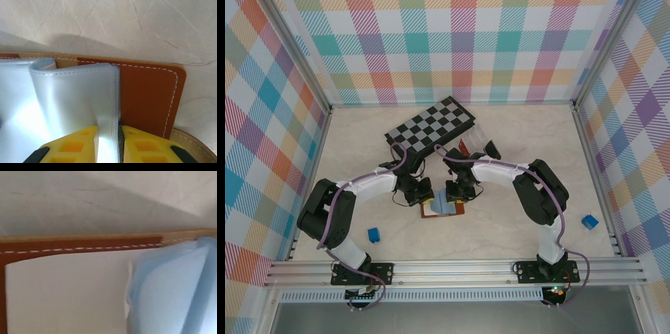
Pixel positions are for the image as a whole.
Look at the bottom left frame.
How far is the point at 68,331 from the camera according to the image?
0.10 m

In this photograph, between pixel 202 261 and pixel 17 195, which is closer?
pixel 17 195

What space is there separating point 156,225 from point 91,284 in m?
0.03

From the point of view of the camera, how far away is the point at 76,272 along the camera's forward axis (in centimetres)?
9.5

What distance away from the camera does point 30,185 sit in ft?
0.27

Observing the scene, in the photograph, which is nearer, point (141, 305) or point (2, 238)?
point (2, 238)

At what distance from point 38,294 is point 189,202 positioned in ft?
0.19

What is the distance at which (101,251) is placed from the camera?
96 millimetres

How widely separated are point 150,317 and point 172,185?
46mm

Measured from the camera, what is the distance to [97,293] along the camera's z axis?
10.1cm

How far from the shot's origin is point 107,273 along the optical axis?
99 mm

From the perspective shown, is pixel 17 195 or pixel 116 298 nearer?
pixel 17 195

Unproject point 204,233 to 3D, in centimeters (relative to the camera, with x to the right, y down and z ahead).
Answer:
(3.6, -0.7, 11.0)

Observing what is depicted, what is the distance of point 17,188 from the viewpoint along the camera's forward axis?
0.08 meters

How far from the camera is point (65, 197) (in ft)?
0.28

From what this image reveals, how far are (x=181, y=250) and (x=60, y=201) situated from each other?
4.2 cm

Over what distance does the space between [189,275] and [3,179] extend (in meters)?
0.07

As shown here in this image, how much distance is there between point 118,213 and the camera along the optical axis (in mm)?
95

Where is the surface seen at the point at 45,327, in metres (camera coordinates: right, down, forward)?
(-0.020, 0.024, 0.098)

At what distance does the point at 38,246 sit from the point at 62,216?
1.1 cm

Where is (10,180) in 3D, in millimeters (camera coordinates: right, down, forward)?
(-24, -18, 80)
